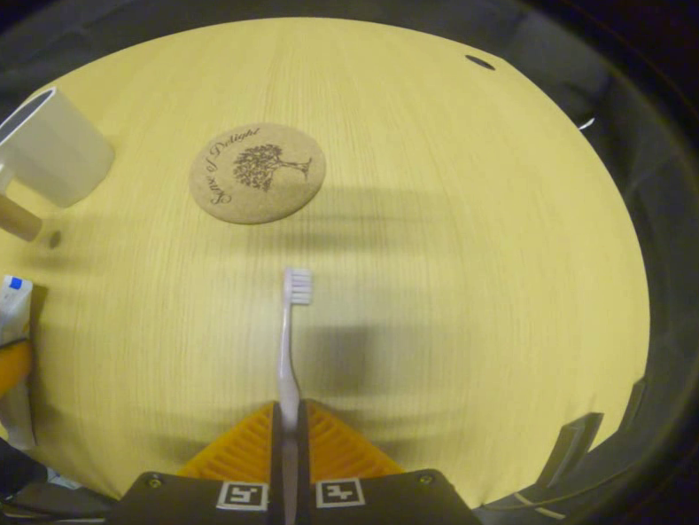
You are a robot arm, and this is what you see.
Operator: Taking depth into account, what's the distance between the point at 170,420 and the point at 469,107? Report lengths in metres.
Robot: 0.359 meters.
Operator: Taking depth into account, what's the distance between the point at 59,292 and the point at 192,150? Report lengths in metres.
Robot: 0.141 meters.
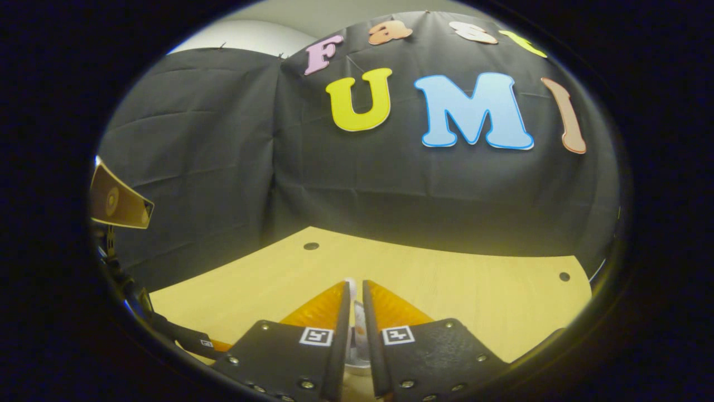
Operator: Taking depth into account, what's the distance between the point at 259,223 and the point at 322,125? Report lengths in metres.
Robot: 0.672 meters.
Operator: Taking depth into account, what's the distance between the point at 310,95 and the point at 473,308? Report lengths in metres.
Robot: 1.091 meters.
